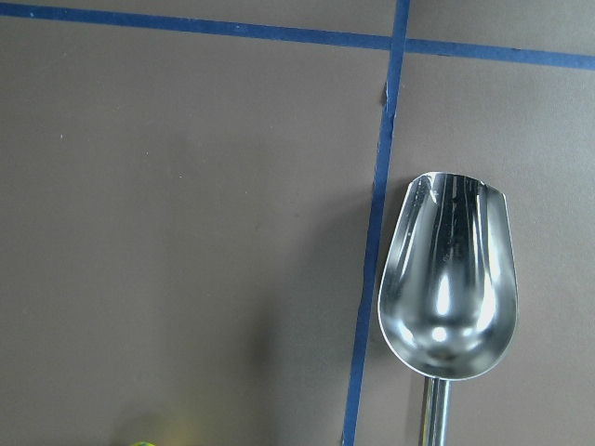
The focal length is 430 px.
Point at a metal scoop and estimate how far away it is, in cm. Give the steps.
Location: (447, 299)
Opposite edges: (448, 174), (448, 396)
Span in pixels = 396 - 174 = 222 px
Physical span ≈ 16.0 cm
Depth = focal length × physical span / span in pixels = 430 × 16.0 / 222 = 31.0 cm
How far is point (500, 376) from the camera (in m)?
0.34
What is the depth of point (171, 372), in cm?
35.6
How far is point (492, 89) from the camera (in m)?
0.32
